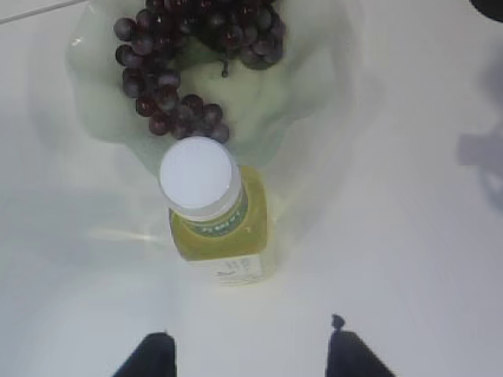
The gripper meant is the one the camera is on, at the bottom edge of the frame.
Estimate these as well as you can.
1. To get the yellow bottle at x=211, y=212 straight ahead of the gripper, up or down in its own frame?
down
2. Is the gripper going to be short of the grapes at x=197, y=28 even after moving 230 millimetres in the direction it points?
yep
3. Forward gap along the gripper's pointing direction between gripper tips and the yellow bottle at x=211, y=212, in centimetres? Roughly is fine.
17 centimetres
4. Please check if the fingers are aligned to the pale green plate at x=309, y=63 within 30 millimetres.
nope
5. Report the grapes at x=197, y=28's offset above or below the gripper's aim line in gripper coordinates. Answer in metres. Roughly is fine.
up: 0.05 metres
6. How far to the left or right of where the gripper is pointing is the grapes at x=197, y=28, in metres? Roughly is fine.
left: 0.04 metres
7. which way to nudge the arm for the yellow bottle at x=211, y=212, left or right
left
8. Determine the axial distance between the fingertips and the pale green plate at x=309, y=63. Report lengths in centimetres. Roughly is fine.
39 centimetres
